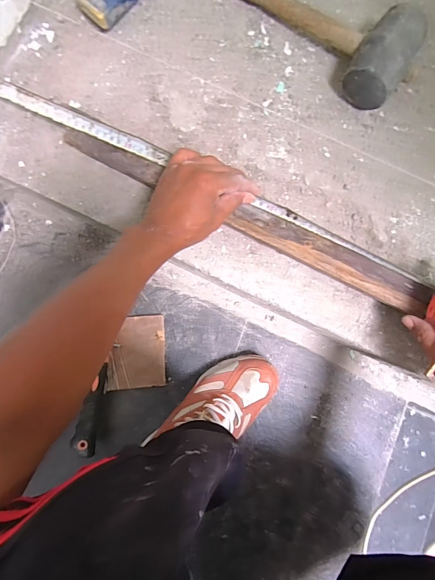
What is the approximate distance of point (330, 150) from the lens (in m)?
0.464

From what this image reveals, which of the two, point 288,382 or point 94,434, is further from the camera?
point 288,382

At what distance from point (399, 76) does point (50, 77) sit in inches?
18.35

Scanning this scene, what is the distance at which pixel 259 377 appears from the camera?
20.41 inches

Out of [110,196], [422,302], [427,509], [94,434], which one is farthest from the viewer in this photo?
[427,509]

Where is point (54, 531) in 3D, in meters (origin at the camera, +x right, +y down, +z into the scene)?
(-0.087, 0.130, 0.178)

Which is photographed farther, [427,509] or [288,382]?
[427,509]

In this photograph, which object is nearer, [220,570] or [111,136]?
[111,136]

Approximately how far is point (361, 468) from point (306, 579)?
0.212 metres

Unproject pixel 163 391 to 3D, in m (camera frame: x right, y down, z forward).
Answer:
(-0.093, 0.177, 0.572)

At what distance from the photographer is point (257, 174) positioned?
46.6 cm

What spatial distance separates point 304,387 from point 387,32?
1.715ft

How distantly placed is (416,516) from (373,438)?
14.55 inches

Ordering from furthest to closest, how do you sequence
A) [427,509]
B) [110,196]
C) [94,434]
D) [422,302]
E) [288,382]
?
[427,509] > [288,382] > [94,434] > [110,196] > [422,302]

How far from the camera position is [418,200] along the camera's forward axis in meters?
0.460

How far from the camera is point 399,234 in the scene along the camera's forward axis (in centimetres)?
45.1

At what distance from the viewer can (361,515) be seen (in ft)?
1.828

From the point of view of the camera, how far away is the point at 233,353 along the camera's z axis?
0.579 metres

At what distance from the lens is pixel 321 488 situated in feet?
1.866

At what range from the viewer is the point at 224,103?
47.3 cm

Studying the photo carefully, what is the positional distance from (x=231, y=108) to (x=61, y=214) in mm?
329

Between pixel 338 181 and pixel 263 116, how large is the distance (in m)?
0.140

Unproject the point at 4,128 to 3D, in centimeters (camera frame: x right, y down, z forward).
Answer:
(-28.5, -21.6, 45.9)
